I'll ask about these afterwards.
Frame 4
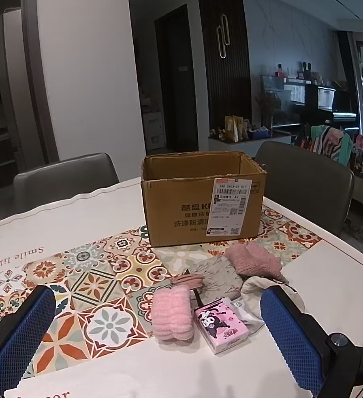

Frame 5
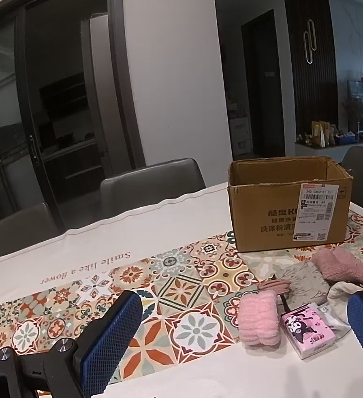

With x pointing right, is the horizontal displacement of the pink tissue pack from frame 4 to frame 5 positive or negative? Positive
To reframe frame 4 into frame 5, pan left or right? Left
